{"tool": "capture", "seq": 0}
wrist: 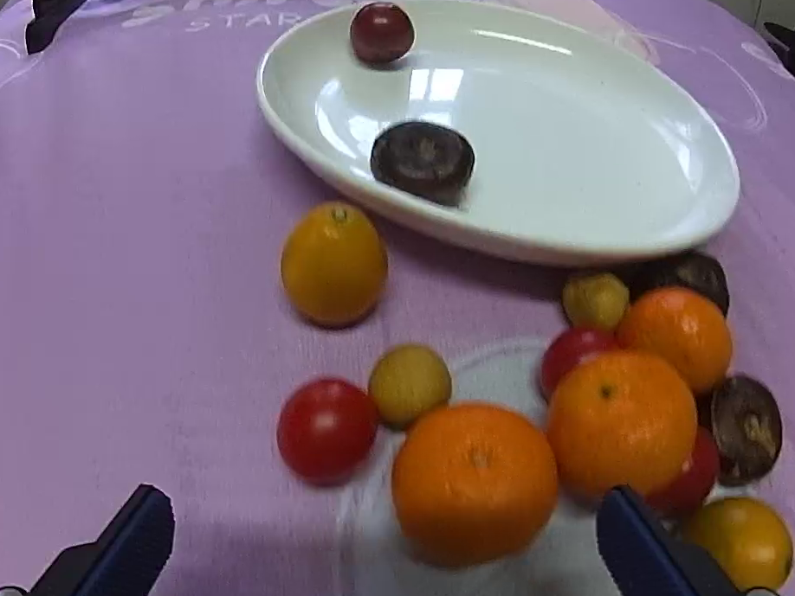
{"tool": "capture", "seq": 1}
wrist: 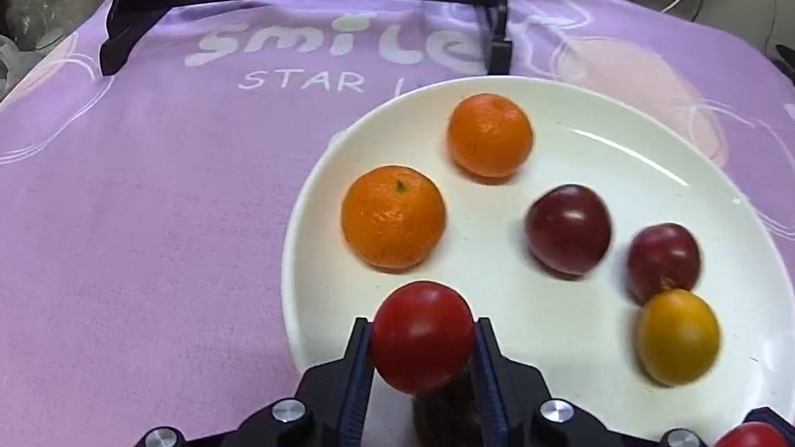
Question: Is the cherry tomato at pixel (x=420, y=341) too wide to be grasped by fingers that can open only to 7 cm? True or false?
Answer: false

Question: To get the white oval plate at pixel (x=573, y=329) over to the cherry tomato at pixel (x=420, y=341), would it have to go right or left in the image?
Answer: left

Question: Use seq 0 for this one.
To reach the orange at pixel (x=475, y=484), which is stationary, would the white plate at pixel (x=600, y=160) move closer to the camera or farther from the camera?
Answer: closer

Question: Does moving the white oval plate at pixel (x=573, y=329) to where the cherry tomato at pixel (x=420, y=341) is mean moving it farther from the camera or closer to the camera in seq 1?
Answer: closer

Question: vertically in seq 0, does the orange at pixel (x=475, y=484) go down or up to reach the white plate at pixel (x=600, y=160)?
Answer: up

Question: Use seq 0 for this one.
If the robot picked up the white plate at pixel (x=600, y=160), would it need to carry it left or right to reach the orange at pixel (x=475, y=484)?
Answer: left

